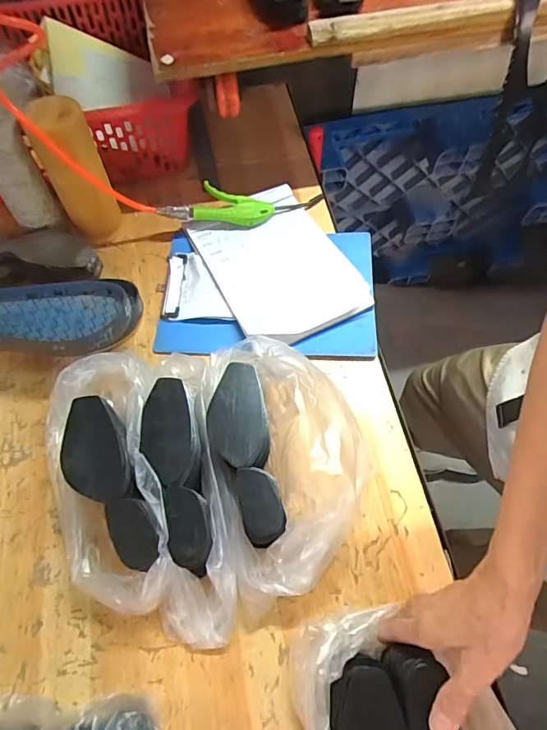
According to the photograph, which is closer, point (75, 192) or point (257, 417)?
point (257, 417)

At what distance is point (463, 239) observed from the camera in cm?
161.9

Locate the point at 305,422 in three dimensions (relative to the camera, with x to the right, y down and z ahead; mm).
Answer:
(34, 61, 501)

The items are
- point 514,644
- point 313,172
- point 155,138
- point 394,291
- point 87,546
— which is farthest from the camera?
point 394,291

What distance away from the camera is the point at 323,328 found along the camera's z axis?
67.7 centimetres

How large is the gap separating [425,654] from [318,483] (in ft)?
0.578

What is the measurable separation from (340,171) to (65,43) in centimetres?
58.8

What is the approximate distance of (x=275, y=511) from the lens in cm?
48.6

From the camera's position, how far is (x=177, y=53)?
0.643 metres

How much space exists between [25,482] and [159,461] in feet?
0.661

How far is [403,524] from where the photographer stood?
556mm

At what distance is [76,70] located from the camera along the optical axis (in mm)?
833

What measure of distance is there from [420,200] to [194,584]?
129.6cm

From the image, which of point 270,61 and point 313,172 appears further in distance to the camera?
point 313,172

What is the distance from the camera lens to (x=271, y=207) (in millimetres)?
769

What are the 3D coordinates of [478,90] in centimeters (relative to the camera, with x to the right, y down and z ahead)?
(51.5, -68.9, 117.1)

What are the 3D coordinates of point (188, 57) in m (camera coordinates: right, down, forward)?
(-0.117, -0.422, 0.639)

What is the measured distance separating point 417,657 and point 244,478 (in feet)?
0.752

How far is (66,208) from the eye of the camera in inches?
27.95

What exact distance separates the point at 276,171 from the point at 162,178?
0.215 metres

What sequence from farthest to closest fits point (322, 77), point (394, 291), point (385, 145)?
point (394, 291) > point (385, 145) > point (322, 77)

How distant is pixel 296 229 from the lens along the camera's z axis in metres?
0.770

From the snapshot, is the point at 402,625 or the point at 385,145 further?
the point at 385,145
